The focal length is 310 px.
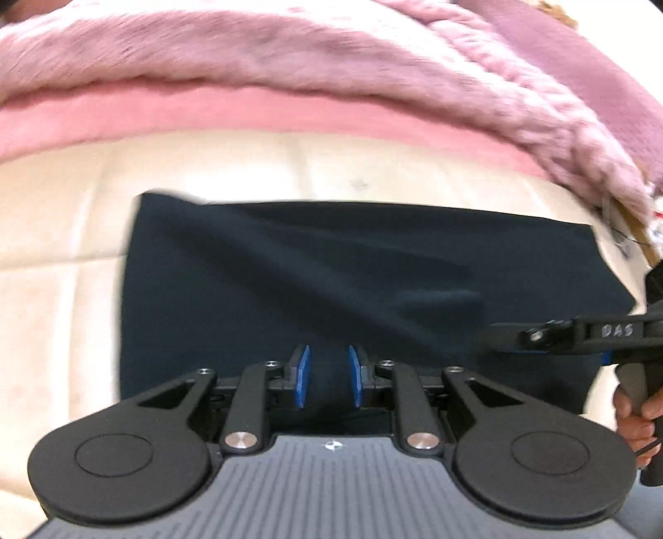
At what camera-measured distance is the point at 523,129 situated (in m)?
0.49

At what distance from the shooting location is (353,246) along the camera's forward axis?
229mm

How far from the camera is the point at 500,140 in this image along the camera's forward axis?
1.625 feet

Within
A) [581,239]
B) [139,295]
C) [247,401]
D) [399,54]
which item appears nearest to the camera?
[247,401]

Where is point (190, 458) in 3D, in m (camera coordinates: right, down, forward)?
(-0.029, 0.037, 0.050)

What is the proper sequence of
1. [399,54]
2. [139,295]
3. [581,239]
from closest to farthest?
[139,295]
[399,54]
[581,239]

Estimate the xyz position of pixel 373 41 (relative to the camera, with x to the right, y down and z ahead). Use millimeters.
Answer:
(55, -316, 325)

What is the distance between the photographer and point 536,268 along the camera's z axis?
0.984 feet

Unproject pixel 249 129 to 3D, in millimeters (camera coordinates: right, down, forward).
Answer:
(-91, -161, 303)

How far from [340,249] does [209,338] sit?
0.11m

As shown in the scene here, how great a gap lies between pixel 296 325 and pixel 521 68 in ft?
2.98

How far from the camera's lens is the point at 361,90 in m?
0.36

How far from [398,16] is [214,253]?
50.73 inches

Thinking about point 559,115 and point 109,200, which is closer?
point 109,200

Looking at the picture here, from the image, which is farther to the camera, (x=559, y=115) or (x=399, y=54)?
(x=559, y=115)

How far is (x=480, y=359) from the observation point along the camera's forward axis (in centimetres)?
21.2

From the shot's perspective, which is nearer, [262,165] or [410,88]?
[262,165]

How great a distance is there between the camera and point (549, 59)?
41.75 inches

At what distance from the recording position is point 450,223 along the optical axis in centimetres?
29.0

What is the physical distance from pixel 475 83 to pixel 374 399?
535mm

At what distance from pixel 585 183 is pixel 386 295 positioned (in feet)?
2.19

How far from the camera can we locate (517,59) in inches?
24.42

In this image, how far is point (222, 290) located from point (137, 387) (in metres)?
0.08
